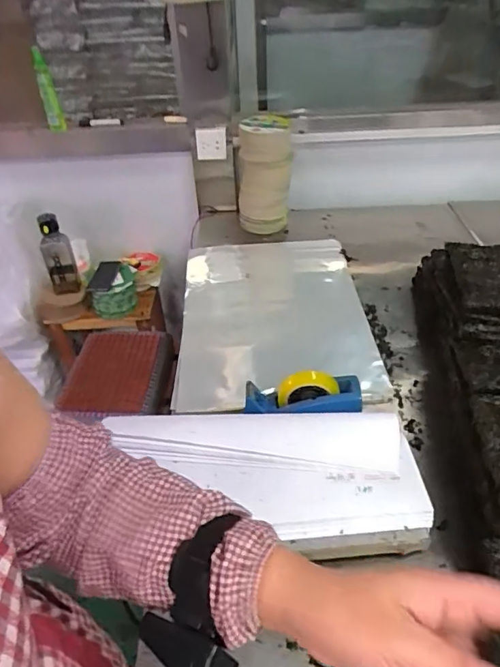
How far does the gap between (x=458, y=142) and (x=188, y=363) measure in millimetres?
1126

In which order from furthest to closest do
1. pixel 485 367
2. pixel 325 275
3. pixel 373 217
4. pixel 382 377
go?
pixel 373 217 → pixel 325 275 → pixel 382 377 → pixel 485 367

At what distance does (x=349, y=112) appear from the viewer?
1.427 meters

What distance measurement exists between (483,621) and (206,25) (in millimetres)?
1351

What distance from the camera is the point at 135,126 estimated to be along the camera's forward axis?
4.953 feet

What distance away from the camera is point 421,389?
0.952m

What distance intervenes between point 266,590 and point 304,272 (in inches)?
44.00

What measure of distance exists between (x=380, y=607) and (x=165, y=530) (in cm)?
15.1

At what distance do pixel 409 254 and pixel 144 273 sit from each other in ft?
2.723

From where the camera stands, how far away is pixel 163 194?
5.206 ft

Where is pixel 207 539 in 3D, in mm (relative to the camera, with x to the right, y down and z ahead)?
(-30, 143, 340)

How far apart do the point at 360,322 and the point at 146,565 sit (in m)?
0.873

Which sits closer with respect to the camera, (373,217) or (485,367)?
(485,367)

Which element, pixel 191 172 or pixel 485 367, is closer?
pixel 485 367

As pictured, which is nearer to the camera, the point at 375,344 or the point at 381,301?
the point at 375,344

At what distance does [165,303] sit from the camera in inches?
71.02

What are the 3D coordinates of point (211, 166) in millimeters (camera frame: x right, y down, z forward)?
(-118, -511, 1496)

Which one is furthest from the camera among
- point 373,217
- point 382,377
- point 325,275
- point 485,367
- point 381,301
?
point 373,217

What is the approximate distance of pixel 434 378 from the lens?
0.956 m

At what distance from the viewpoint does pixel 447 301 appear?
96.1 centimetres

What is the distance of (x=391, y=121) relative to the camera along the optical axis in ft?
4.724

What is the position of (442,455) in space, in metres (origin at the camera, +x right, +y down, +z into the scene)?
(0.331, 0.209, 0.842)

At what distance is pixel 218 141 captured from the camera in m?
1.404
